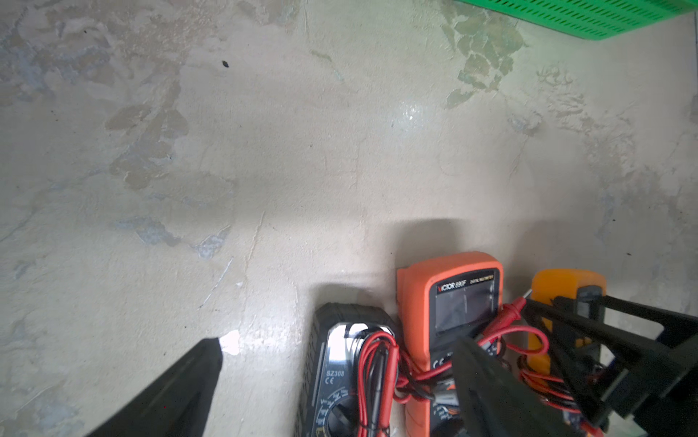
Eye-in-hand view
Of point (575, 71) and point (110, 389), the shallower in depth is point (110, 389).
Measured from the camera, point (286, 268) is 189 mm away.
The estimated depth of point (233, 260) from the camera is 178 mm.
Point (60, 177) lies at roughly 150 mm from the camera.
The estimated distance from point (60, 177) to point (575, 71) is 461 mm.
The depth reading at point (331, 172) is 195 mm.
